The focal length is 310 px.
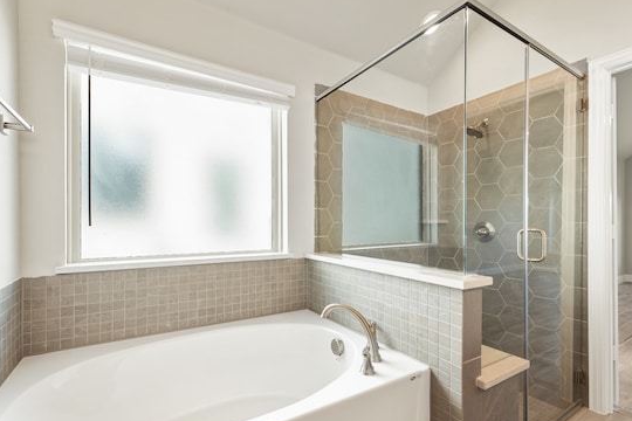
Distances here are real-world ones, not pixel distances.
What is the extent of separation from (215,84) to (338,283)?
54.1 inches

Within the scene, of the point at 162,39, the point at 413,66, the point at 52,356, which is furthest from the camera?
the point at 413,66

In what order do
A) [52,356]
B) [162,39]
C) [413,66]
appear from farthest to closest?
[413,66] > [162,39] > [52,356]

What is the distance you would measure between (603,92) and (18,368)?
317 cm

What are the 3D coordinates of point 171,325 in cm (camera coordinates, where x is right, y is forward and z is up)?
(-79, 165, -63)

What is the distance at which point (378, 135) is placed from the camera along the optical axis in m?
2.31

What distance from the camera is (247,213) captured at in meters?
2.01

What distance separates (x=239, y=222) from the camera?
1.98m

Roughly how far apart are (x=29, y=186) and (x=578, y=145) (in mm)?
2905

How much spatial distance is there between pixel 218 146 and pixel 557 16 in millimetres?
2274

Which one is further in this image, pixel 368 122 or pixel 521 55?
pixel 368 122

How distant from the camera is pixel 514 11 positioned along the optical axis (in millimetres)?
2171

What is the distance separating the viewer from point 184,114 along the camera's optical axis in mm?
1804

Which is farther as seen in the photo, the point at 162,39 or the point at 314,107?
the point at 314,107

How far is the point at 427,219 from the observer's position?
213cm

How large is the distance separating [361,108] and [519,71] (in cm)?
98

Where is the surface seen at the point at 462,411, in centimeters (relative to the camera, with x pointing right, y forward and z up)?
(54, 112, -74)

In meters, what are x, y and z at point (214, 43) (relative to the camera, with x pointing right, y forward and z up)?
(-0.59, 1.81, 0.97)

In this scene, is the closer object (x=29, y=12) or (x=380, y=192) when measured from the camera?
(x=29, y=12)

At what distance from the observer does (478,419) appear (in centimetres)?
117

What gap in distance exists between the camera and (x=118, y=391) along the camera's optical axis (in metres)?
1.34

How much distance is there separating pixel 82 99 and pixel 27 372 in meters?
1.24

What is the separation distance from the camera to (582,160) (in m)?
1.85
